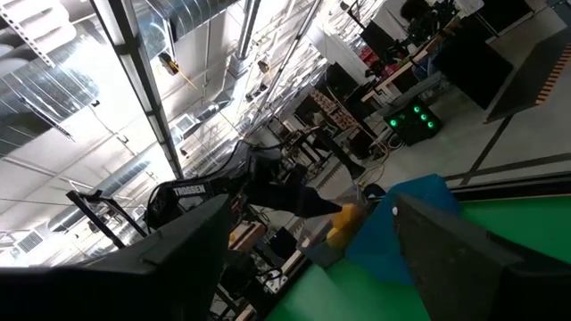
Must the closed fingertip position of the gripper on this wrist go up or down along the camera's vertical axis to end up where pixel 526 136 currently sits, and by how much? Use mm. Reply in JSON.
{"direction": "up", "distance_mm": 170}

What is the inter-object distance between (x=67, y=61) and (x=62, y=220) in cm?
294.3

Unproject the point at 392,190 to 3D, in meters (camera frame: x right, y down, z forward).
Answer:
(0.213, 0.062, 0.573)

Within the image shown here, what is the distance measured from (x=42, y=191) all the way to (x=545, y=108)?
5.238 meters

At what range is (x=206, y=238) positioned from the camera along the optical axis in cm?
8.0

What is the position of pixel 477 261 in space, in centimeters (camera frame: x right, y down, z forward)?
(4.5, 2.4, 6.8)

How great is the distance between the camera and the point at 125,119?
384.3 centimetres

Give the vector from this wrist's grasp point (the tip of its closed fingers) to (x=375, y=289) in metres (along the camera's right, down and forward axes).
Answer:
(0.142, 0.201, 0.375)

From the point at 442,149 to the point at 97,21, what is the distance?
3192mm

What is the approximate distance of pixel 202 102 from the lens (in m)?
4.909

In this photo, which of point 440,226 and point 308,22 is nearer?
point 440,226

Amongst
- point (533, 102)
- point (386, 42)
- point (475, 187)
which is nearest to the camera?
point (475, 187)

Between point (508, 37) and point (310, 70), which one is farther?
point (310, 70)

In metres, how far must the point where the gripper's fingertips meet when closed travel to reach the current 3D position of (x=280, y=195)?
0.492

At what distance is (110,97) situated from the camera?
3.333 meters

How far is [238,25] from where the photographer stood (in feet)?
13.860

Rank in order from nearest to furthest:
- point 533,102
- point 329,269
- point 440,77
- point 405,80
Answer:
point 329,269
point 533,102
point 440,77
point 405,80

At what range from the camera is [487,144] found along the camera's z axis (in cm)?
225.8

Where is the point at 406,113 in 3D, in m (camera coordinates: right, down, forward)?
(1.417, -0.530, 3.358)

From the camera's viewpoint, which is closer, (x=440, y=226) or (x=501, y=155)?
(x=440, y=226)

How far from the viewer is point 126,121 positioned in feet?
12.831

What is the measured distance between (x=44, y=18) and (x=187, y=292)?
2.466 m

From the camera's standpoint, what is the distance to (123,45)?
215.8 centimetres

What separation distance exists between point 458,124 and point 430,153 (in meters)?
0.437

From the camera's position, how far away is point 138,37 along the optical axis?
7.099 ft

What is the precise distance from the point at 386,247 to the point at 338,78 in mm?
3712

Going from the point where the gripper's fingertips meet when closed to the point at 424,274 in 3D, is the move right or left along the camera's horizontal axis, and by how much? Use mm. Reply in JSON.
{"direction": "right", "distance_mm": 34}
